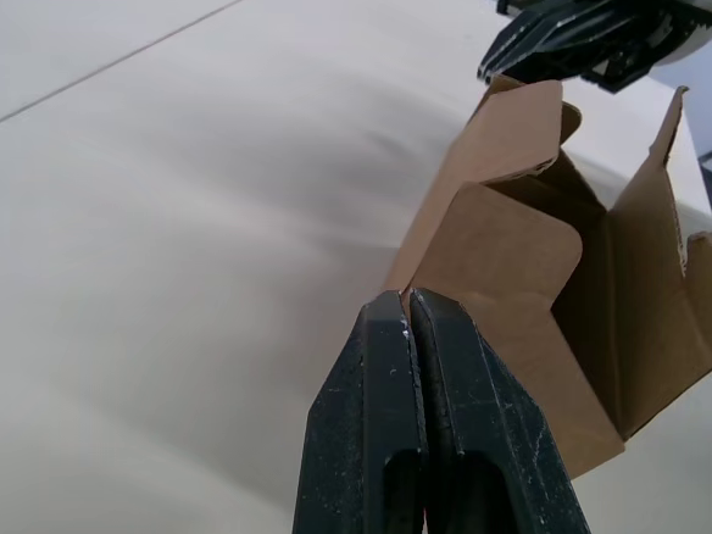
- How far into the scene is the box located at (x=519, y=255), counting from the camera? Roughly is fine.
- Approx. 0.11m.
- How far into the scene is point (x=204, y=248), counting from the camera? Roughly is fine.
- Approx. 0.20m.
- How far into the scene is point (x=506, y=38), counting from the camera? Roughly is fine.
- Approx. 0.17m.
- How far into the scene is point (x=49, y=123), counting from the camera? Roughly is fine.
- Approx. 0.22m.
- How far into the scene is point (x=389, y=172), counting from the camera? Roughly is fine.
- Approx. 0.27m.
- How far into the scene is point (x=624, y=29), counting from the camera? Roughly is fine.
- Approx. 0.18m.
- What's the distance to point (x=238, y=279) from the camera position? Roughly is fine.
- Approx. 0.19m.
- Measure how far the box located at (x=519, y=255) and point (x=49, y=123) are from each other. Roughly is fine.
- Approx. 0.22m.
